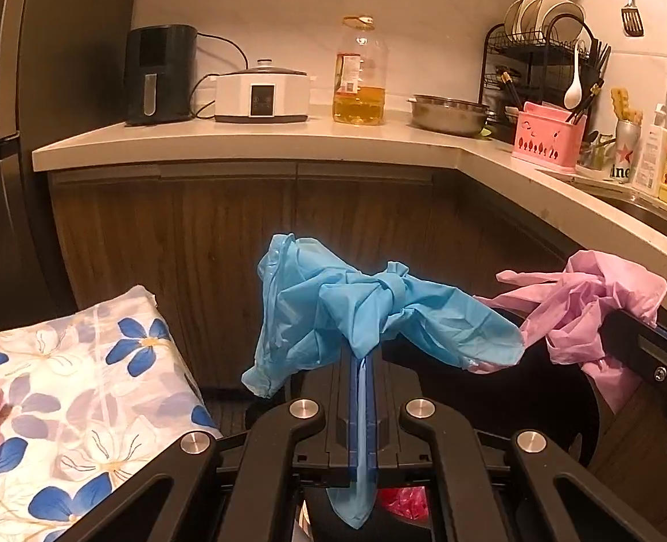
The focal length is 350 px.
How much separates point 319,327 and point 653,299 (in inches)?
5.26

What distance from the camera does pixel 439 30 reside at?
1036 mm

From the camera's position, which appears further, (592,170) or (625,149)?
(592,170)

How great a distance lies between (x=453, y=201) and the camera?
29.75 inches

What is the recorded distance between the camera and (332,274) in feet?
0.403

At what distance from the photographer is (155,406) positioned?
0.274m

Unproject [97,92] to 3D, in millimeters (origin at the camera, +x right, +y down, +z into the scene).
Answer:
(-742, -528, 807)

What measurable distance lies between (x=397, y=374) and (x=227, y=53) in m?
1.241

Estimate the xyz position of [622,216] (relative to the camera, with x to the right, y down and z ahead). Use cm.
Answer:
(37.7, -6.7, 34.6)

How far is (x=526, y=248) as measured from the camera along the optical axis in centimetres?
51.8

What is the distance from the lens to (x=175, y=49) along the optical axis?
81.2cm

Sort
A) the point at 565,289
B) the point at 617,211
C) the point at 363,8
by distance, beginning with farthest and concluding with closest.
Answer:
the point at 363,8
the point at 617,211
the point at 565,289

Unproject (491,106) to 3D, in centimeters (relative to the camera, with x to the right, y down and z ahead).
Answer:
(60.2, -63.1, 116.1)

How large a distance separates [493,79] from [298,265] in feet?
4.492

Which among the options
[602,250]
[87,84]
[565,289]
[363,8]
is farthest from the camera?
[363,8]

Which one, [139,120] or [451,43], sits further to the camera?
[451,43]

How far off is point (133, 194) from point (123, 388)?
52.9 cm

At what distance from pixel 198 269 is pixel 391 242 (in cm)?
44.7

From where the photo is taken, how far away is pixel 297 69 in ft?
3.483

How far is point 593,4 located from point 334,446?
1405 millimetres

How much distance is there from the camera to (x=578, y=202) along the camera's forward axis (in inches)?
14.06

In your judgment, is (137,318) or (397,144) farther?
(397,144)

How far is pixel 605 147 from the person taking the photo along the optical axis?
2.571 ft
